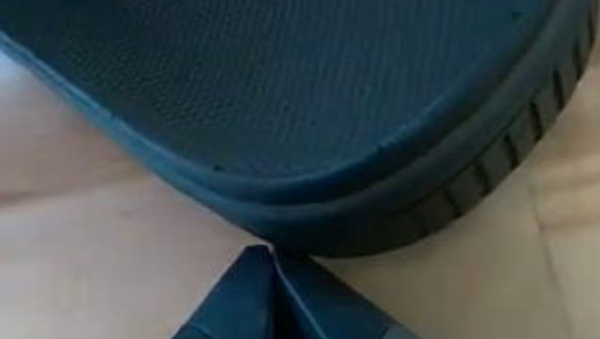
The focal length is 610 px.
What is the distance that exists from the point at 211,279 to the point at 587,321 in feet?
0.186

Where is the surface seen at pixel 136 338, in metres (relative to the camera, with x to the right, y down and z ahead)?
(-0.029, 0.030, 0.105)

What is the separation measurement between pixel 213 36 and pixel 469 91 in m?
0.042

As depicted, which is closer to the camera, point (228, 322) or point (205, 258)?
point (228, 322)

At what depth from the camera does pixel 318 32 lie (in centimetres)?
9.5

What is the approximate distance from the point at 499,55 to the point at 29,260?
0.304 feet

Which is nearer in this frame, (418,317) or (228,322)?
(228,322)

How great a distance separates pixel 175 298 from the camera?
105 mm

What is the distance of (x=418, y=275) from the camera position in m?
0.096

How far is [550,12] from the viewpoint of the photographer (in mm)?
88

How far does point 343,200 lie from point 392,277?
0.018 m

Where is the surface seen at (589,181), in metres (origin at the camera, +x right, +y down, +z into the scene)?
(0.042, 0.002, 0.095)

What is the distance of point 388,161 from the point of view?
0.082 meters

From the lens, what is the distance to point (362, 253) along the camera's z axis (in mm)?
95

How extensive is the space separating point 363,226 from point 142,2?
2.23 inches

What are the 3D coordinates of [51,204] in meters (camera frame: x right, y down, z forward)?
(-0.051, 0.007, 0.120)

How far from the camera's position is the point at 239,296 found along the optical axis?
8.2 cm

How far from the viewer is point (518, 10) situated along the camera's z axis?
8.8cm

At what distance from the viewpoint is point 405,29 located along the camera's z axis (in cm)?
9.2

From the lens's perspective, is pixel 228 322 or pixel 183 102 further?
pixel 183 102
